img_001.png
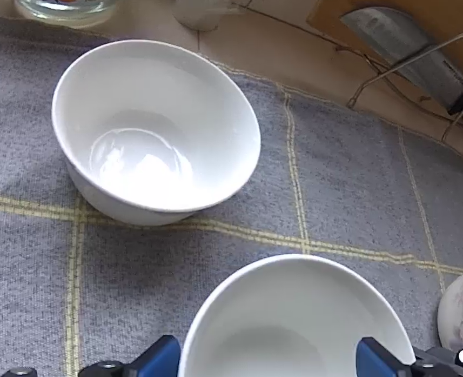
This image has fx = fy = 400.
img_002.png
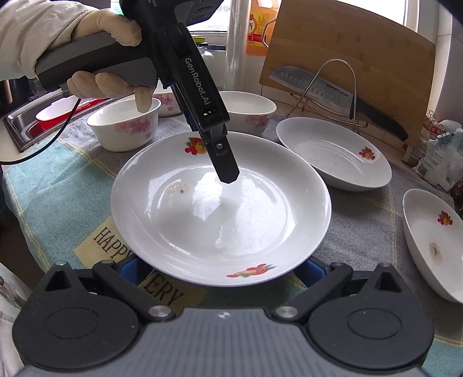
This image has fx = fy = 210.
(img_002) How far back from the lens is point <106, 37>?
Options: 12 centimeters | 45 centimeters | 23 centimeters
12 centimeters
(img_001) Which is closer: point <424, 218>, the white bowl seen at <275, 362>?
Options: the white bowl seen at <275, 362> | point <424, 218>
the white bowl seen at <275, 362>
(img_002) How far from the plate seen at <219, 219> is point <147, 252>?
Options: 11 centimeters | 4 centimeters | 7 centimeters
7 centimeters
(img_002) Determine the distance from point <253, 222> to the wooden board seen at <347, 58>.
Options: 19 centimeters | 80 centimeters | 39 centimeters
39 centimeters
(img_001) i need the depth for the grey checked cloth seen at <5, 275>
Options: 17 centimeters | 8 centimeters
17 centimeters
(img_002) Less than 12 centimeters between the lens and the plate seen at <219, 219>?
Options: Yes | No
No
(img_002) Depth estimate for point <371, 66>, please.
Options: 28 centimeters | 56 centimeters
28 centimeters
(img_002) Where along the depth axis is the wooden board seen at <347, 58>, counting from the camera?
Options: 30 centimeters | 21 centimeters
30 centimeters
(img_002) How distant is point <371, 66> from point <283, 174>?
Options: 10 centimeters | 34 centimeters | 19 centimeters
34 centimeters
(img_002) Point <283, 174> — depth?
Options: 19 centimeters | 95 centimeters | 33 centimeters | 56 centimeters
19 centimeters
